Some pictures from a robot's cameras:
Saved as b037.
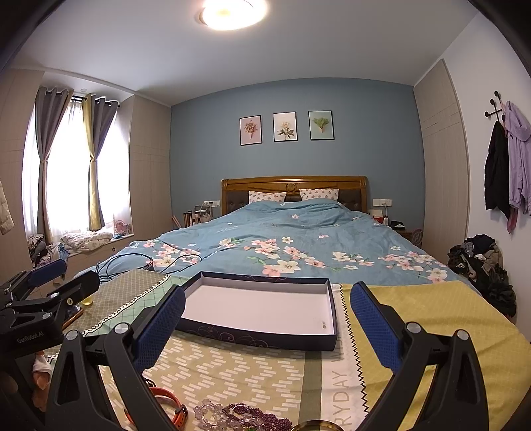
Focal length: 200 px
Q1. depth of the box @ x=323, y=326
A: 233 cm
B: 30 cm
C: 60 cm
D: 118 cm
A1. B

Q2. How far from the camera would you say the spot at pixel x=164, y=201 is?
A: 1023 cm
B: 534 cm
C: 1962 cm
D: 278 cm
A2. D

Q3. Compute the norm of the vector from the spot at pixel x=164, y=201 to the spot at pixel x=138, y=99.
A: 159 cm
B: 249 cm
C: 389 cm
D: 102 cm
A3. A

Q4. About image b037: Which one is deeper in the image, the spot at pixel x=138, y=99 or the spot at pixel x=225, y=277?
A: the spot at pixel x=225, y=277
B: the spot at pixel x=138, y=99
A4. B

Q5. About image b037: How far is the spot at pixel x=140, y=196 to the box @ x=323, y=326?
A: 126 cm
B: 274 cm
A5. B

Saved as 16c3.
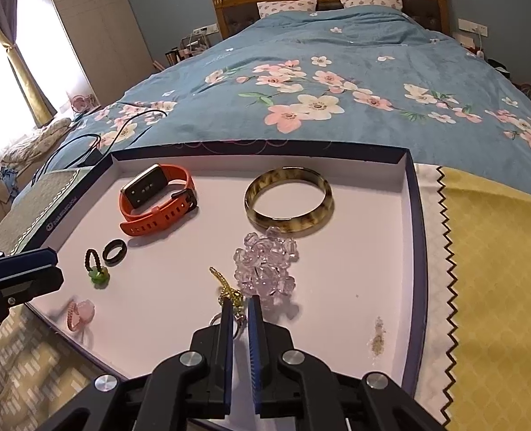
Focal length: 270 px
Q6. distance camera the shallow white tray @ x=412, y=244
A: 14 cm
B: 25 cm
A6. A

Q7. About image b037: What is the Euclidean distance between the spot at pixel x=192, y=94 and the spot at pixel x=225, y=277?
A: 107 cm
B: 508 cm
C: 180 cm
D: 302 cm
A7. D

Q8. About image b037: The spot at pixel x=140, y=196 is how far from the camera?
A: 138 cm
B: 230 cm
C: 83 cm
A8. B

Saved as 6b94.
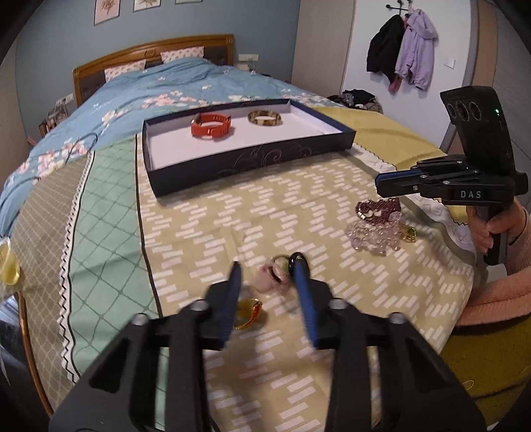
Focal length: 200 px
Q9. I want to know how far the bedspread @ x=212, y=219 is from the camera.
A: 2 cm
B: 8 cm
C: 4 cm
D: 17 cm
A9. D

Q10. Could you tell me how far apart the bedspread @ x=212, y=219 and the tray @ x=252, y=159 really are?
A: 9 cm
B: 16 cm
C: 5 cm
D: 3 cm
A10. A

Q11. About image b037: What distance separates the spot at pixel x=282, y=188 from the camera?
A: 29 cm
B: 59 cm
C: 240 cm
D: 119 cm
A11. C

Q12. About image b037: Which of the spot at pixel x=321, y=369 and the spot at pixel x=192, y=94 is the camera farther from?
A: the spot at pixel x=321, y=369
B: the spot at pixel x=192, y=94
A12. B

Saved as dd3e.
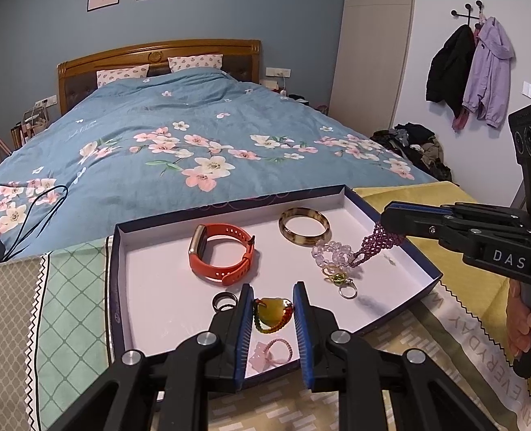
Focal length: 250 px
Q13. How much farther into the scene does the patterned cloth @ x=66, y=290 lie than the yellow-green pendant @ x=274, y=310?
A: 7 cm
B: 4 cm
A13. A

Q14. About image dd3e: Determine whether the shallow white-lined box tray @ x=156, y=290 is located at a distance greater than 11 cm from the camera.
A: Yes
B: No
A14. A

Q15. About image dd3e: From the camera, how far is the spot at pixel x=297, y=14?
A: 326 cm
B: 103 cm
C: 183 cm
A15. C

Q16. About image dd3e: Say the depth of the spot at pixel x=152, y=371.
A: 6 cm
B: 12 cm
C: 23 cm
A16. A

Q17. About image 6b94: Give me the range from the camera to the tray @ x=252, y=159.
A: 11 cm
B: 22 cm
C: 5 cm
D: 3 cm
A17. B

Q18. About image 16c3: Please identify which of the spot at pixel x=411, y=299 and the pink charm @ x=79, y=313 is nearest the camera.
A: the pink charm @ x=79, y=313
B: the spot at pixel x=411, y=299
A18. B

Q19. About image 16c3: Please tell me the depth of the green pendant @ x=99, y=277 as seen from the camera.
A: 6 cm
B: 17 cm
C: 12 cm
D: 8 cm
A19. B

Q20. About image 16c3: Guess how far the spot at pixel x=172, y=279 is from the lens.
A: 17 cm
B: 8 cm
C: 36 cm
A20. A

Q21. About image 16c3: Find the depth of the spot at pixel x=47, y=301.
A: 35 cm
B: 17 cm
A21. B

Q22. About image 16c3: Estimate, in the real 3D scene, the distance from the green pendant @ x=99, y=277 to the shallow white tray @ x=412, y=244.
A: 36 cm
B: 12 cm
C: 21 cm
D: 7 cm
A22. C

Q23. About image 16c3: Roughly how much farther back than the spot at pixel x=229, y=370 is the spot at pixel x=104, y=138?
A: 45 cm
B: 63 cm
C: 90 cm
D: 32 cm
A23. B

